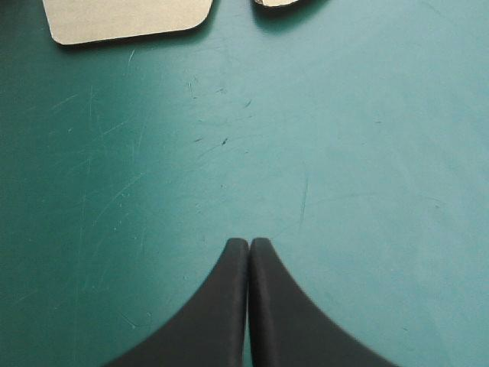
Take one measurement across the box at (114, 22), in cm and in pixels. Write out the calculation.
Real span ≈ 12.1 cm
Opposite edges: (48, 22), (201, 22)
Apparent span = 201 − 48 = 153 px
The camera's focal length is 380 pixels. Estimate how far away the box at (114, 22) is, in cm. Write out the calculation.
Depth = focal length × real span ÷ apparent span = 380 × 12.1 ÷ 153 = 30.1 cm
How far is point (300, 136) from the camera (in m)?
0.248
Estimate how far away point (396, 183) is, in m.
0.231
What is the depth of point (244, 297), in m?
0.092
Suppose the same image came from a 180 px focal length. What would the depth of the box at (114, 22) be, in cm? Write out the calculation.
Depth = focal length × real span ÷ apparent span = 180 × 12.1 ÷ 153 = 14.2 cm
